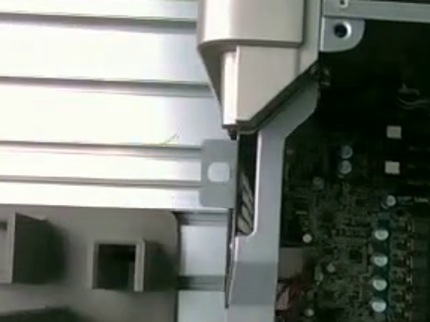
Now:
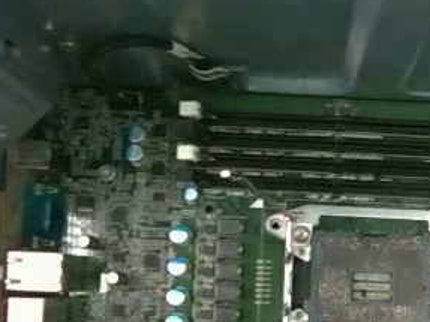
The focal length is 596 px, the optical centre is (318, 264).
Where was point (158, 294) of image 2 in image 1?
[360, 281]
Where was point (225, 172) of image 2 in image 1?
[414, 183]
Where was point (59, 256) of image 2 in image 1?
[301, 251]
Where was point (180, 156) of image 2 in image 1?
[387, 170]
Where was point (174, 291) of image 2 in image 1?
[375, 279]
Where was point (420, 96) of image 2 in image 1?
out of view
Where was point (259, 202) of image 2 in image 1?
out of view
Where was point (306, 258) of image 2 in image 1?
out of view
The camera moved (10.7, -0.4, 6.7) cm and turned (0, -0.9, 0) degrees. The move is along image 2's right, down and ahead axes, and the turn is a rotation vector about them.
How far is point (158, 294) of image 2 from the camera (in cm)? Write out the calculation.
Same point in image 1: (360, 281)
Lens distortion: small
With the camera's turn undone = (360, 281) rotated by (0, 0.9, 0) degrees = (369, 281)
Disparity in x = 369 - 158 = 211 px
Pixels from centre = 369 - 318 = 51 px
Depth = (focal length * move right - pixels from centre * move ahead) / disparity = (596 * 10.7 - 51 * 6.7) / 211 = (6377.2 - 341.7) / 211 = 6035.5 / 211 = 28.6 cm
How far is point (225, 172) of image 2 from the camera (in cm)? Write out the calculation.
Same point in image 1: (414, 183)
Lens distortion: small
With the camera's turn undone = (414, 183) rotated by (0, 0.9, 0) degrees = (424, 183)
Disparity in x = 424 - 225 = 199 px
Pixels from centre = 424 - 318 = 106 px
Depth = (focal length * move right - pixels from centre * move ahead) / disparity = (596 * 10.7 - 106 * 6.7) / 199 = (6377.2 - 710.2) / 199 = 5667 / 199 = 28.5 cm
